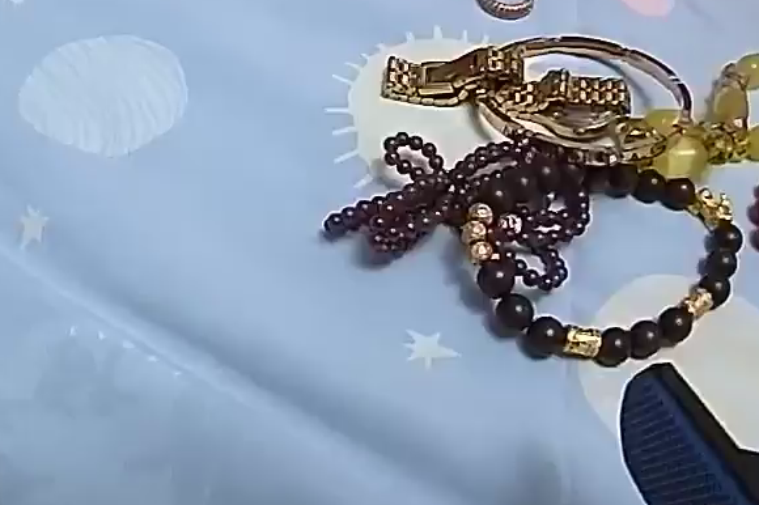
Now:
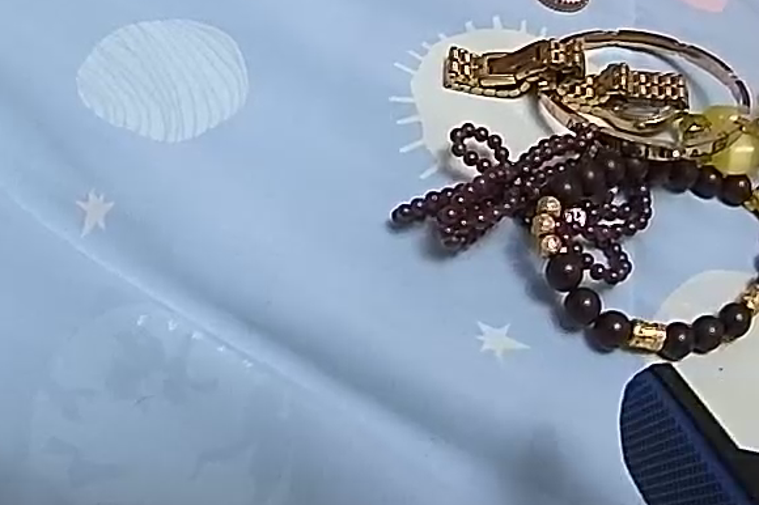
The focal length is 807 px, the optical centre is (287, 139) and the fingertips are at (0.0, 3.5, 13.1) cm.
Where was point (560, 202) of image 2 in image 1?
[492, 209]
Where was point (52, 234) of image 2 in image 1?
out of view
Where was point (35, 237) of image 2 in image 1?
out of view
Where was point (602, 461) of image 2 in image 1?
[530, 467]
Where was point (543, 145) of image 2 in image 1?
[479, 153]
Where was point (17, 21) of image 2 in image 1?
out of view
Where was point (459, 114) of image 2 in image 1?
[395, 123]
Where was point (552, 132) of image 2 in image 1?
[489, 140]
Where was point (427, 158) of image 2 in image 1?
[361, 168]
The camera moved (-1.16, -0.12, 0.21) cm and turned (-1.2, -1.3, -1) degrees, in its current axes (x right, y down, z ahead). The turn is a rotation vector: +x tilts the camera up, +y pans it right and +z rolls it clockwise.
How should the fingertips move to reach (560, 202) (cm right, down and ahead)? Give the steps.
Match in image 1: (492, 209)
Lens distortion: too large to triangulate
Depth by eye ≈ 17.2 cm
Right of the camera ≈ 6.1 cm
Down from the camera ≈ 1.4 cm
From the fingertips = (right, down, depth) - fingertips = (6.1, 1.4, 17.2) - (0.0, 3.5, 13.1) = (6.1, -2.1, 4.1) cm
Between the fingers? no
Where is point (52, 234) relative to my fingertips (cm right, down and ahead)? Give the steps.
Match in image 1: out of view, so can't triangulate
Depth by eye ≈ 18.0 cm
Right of the camera ≈ -5.4 cm
Down from the camera ≈ 2.2 cm
From the fingertips = (right, down, depth) - fingertips = (-5.4, 2.2, 18.0) - (0.0, 3.5, 13.1) = (-5.4, -1.3, 4.9) cm
Between the fingers? no
